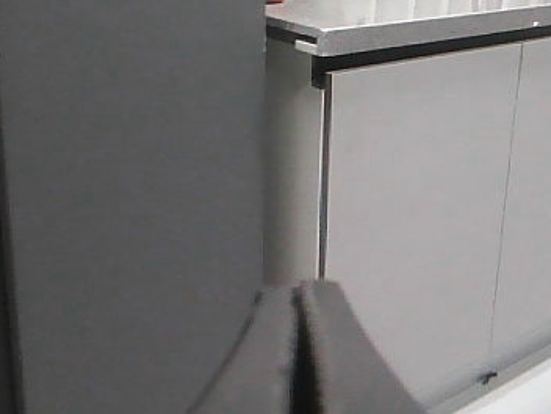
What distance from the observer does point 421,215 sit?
132.5 centimetres

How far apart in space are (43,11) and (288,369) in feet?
2.230

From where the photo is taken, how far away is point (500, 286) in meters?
1.539

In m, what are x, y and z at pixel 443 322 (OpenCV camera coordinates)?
(0.312, 0.211, 1.444)

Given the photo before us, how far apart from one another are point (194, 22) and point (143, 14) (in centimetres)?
6.9

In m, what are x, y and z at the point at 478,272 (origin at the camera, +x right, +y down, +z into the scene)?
(0.387, 0.123, 1.476)

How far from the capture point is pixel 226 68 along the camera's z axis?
880 millimetres

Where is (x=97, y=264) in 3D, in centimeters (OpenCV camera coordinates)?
(-18.6, 5.9, 82.5)

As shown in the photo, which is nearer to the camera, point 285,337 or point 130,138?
point 285,337

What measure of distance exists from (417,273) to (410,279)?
0.018 m

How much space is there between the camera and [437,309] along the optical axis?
56.06 inches

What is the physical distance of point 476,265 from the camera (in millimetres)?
1471

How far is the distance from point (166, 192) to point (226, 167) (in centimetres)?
8.4

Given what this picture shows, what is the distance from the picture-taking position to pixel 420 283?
1370 millimetres

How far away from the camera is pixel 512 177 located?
4.835ft

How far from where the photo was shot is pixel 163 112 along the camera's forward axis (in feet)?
2.732

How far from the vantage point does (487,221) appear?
4.779 feet

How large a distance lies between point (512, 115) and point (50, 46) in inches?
37.70

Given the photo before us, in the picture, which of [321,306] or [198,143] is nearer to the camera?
[321,306]
